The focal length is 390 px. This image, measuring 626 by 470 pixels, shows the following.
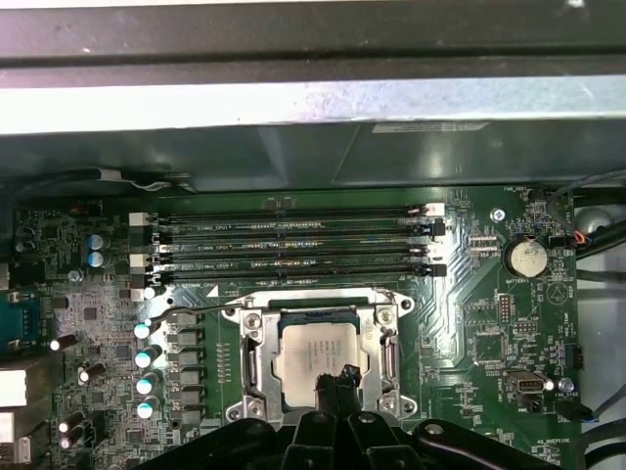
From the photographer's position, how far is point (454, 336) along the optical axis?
0.700 ft

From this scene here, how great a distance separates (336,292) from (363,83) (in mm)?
158

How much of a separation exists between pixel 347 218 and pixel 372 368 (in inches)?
3.16

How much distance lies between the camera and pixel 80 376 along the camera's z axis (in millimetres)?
197

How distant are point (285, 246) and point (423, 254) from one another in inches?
2.88

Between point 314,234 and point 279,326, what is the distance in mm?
52

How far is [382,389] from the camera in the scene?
207 millimetres

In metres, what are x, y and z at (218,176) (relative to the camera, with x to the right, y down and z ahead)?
(-0.044, -0.030, 0.184)

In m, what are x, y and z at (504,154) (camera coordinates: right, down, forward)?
(0.069, -0.031, 0.137)

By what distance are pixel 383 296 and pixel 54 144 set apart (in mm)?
161

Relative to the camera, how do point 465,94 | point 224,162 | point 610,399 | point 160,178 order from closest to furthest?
point 465,94 < point 224,162 < point 160,178 < point 610,399

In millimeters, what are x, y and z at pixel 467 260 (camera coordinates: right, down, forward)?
(86, 11, 214)

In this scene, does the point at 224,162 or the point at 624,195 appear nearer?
the point at 224,162

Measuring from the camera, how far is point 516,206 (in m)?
0.21

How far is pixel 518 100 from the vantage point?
0.06m

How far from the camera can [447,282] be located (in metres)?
0.21

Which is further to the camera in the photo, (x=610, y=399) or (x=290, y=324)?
(x=610, y=399)

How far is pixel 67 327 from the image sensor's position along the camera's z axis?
209mm

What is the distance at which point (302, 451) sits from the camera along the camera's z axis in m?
0.09

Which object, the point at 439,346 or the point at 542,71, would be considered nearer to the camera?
the point at 542,71

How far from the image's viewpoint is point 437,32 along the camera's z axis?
0.194 ft

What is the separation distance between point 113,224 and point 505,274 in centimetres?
21.7

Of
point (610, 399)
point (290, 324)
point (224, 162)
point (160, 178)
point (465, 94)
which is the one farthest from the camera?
point (610, 399)
